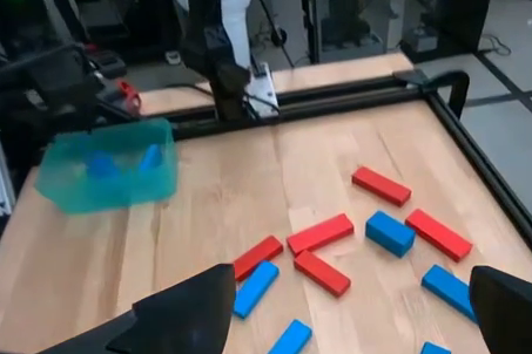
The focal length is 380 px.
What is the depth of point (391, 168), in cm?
61.2
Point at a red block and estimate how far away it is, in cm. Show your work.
Position in the image: (438, 235)
Edge pixels: (408, 215), (467, 254)
Span in pixels = √((467 - 408)² + (254 - 215)²) = 71 px
True span ≈ 9.2 cm
Depth = focal length · true span / span in pixels = 380 · 9.2 / 71 = 49.2 cm
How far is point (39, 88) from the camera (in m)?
0.447
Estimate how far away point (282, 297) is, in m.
0.469
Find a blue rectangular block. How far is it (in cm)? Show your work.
Position in the image: (388, 232)
Edge pixels: (368, 219), (411, 247)
Span in pixels = √((411 - 368)² + (247 - 219)²) = 51 px
True span ≈ 6.7 cm
Depth = focal length · true span / span in pixels = 380 · 6.7 / 51 = 49.9 cm
